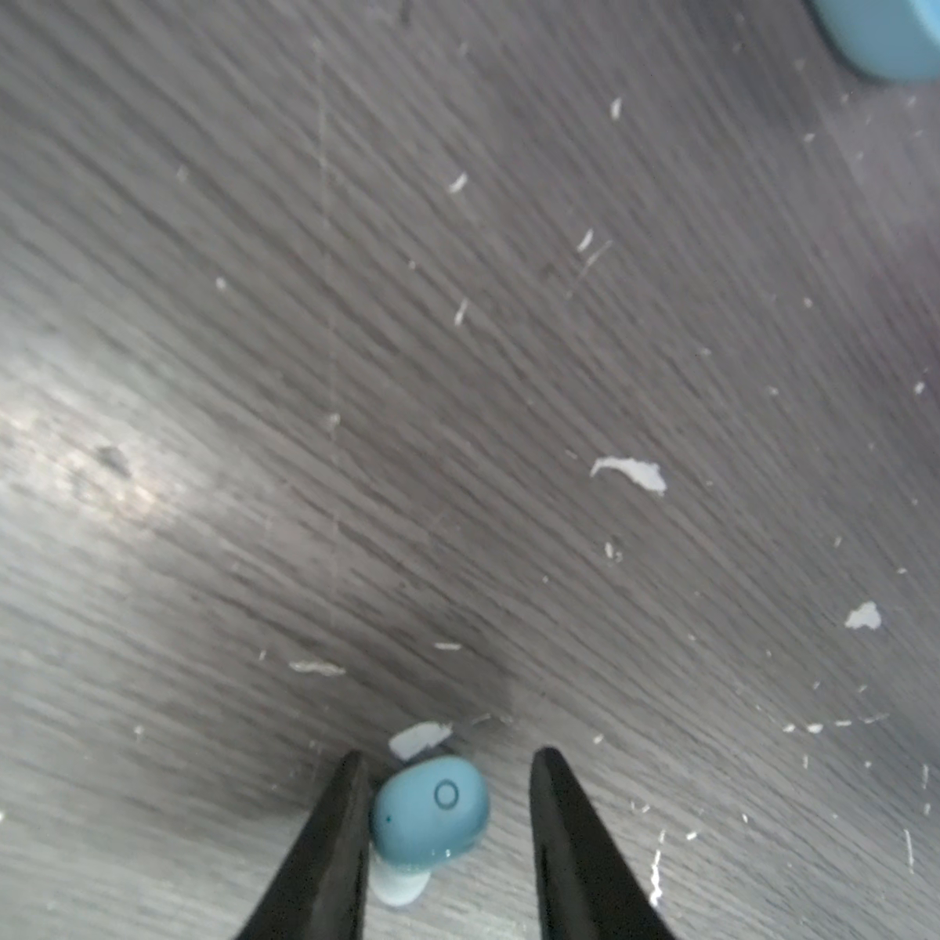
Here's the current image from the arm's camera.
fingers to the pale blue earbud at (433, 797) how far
0.8 cm
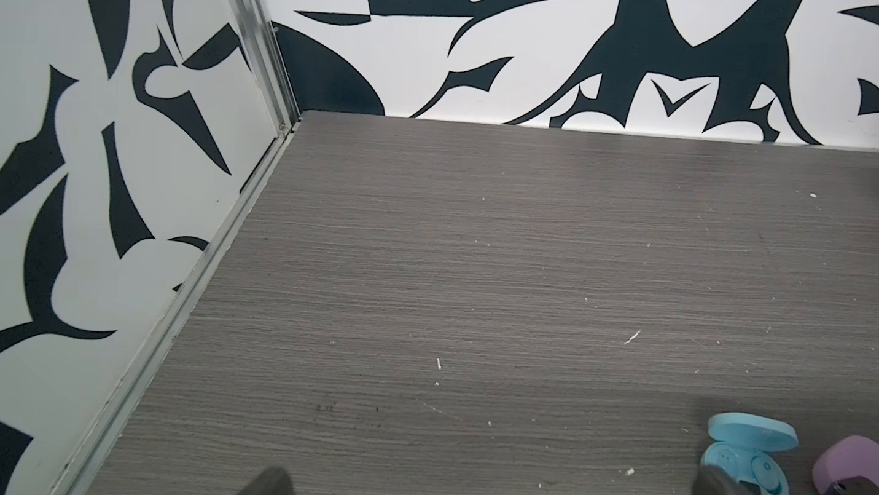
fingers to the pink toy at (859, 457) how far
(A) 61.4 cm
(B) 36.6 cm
B
